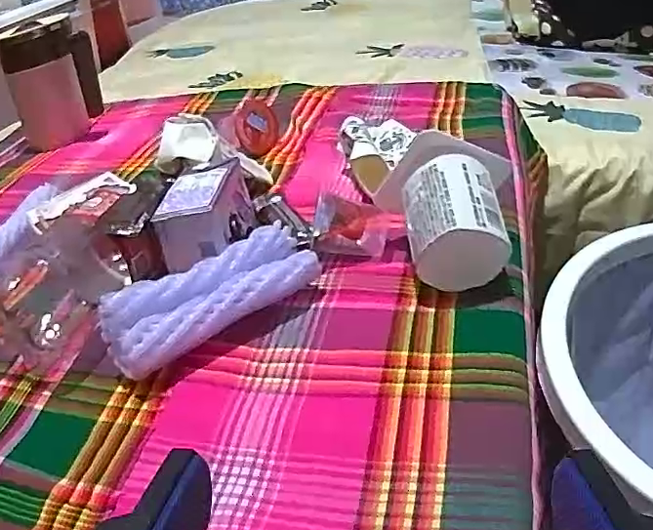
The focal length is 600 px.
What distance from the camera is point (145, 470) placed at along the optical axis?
0.735 ft

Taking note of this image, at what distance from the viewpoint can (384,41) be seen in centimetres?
112.5

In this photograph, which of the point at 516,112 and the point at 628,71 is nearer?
the point at 516,112

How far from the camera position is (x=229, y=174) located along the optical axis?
33.7cm

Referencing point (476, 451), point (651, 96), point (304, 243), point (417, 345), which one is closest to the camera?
point (476, 451)

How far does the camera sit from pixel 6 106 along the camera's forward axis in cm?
110.9

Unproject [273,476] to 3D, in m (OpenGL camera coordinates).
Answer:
(-0.021, -0.080, -0.219)

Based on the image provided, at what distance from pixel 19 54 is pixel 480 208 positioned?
497 millimetres

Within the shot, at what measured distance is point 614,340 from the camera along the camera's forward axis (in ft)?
1.10

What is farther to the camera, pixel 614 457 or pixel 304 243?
pixel 304 243

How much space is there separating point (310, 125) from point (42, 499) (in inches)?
15.20

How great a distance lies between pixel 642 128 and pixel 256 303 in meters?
0.60

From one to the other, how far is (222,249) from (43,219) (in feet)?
0.47

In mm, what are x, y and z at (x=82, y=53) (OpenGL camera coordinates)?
(-243, 211, -535)

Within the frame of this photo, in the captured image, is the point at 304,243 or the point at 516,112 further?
the point at 516,112

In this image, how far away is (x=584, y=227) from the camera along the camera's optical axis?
61.8 centimetres

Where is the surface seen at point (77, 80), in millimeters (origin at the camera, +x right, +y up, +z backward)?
(-262, 195, -572)

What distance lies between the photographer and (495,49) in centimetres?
102.0

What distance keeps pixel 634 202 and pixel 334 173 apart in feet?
1.18

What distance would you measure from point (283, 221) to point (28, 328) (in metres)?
0.16

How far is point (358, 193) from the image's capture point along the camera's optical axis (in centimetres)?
40.4

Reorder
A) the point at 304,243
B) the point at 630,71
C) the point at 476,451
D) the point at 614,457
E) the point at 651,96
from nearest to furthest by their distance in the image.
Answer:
the point at 614,457 → the point at 476,451 → the point at 304,243 → the point at 651,96 → the point at 630,71

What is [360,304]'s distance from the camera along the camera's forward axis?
30.5 cm
